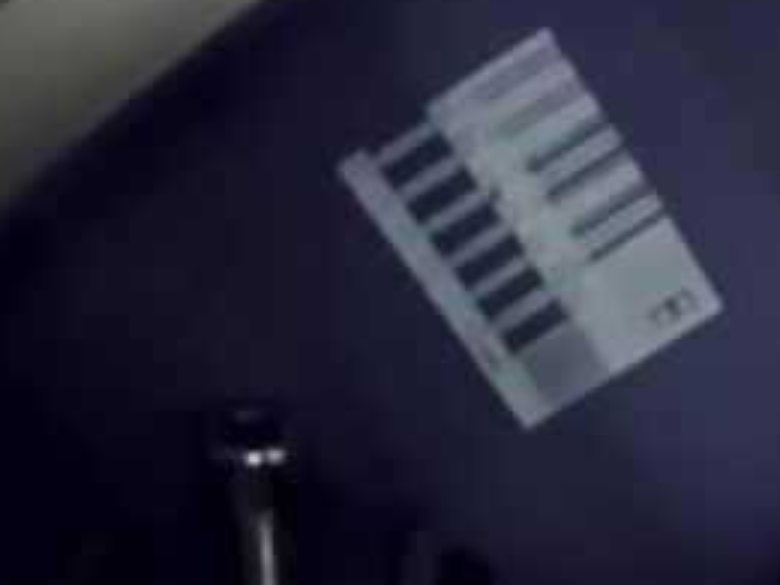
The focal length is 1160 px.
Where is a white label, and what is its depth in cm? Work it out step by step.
Pixel: (514, 205)
Endpoints: (439, 94), (626, 366)
Apparent size = sqrt((626 - 439)^2 + (366 - 94)^2) = 330 px
Physical size: about 5.0 cm
Distance = focal length * physical size / apparent size = 1160 * 5.0 / 330 = 17.6 cm
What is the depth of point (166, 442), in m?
0.177
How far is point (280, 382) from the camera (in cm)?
17.4
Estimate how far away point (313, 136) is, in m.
0.157
